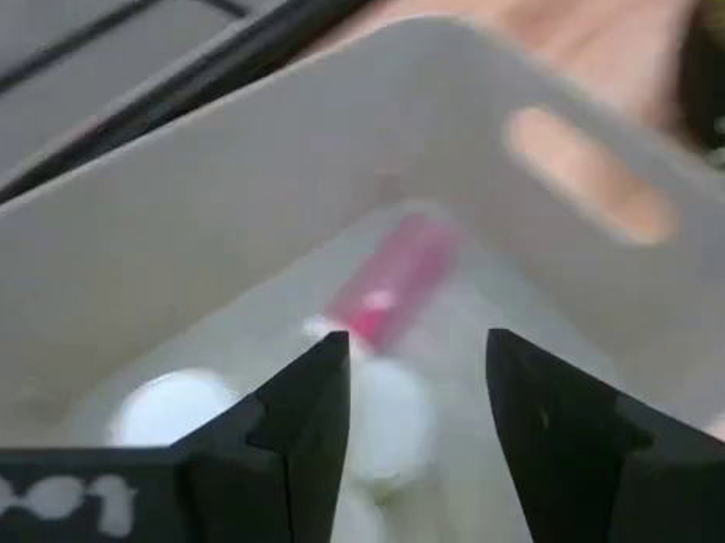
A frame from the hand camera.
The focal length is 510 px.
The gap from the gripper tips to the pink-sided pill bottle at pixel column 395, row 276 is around 0.089m.
